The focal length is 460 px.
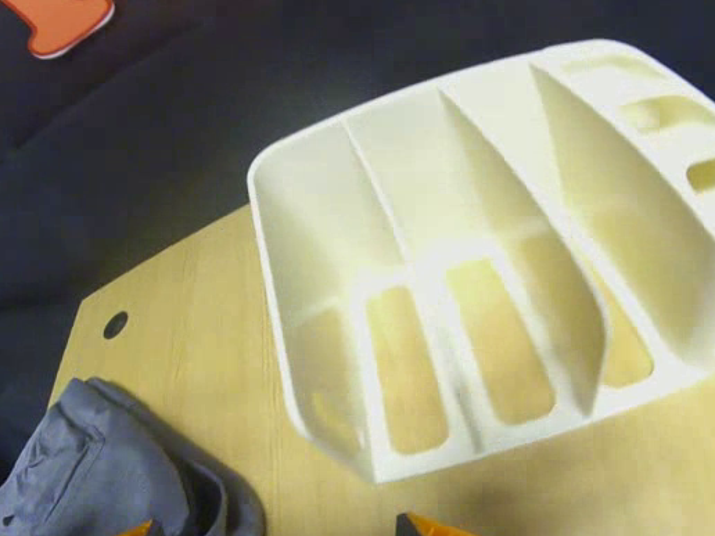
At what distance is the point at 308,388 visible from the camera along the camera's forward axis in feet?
0.778

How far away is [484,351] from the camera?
320 mm

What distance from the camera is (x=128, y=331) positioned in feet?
1.903

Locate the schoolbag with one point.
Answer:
(124,504)

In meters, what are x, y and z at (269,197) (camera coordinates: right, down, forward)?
(-0.062, -0.060, 0.318)

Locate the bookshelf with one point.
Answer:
(524, 241)

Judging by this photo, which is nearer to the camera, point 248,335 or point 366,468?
point 366,468

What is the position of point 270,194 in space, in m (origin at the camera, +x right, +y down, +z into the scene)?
(-0.061, -0.062, 0.321)

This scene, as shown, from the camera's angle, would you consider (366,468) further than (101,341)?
No

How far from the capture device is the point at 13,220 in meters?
0.541

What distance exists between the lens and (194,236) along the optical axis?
68.3 centimetres

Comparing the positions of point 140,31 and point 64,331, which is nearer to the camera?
point 140,31

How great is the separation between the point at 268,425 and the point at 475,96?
1.136 feet

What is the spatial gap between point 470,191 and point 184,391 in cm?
36.5

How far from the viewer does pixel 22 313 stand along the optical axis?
0.679m

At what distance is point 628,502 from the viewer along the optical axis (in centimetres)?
19.3

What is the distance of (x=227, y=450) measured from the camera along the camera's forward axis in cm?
35.2

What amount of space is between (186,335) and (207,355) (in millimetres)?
63

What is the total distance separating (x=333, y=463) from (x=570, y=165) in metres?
0.331
